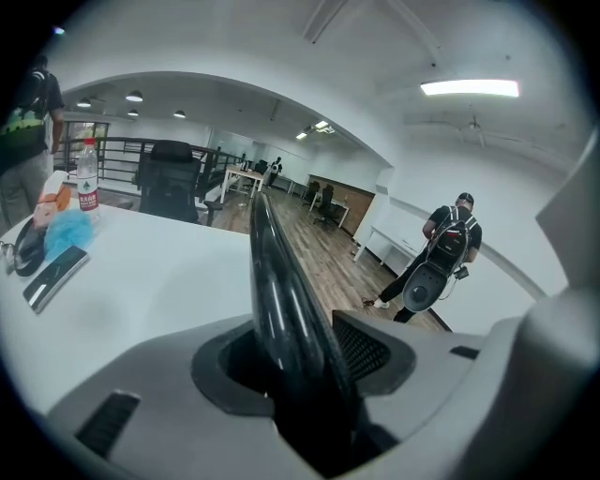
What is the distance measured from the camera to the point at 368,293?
182.7 centimetres

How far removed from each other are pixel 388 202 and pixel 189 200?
375.4 cm

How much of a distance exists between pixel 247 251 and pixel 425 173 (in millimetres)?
3565

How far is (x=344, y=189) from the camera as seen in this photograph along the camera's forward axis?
15.704 ft

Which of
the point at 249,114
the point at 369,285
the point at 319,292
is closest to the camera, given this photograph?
the point at 319,292

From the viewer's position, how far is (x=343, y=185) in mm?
4882

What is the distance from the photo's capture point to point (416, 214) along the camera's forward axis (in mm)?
2479

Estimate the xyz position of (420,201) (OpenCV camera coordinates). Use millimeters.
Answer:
(2406, -804, 2341)

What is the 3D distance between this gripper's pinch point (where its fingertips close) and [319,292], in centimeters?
151.6

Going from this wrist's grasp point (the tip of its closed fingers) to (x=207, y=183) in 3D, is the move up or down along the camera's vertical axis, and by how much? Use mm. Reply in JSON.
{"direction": "up", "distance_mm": 1058}

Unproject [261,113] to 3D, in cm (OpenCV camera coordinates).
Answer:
(-159.1, -490.4, 428.2)

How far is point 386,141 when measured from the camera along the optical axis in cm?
244.8

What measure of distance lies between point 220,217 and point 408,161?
4.12 meters

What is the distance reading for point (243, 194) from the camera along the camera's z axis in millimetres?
4016

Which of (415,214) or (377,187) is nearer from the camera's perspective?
(415,214)

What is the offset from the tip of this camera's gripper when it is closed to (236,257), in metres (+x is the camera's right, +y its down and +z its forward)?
(-0.184, -0.008, 0.250)

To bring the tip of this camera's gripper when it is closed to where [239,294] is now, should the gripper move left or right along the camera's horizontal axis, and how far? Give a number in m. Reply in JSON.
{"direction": "left", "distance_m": 0.136}

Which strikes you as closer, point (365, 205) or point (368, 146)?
point (368, 146)

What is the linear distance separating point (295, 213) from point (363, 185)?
2.25 m

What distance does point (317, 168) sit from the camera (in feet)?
19.42

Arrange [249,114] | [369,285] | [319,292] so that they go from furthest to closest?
[249,114], [369,285], [319,292]

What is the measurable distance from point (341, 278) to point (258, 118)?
6.25 meters

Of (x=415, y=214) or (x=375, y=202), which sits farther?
(x=375, y=202)

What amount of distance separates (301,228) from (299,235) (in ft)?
1.62

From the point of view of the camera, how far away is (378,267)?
2.83 meters

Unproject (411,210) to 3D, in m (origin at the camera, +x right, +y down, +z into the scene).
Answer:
(2.349, -0.649, 2.589)

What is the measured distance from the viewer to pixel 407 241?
260.5 centimetres
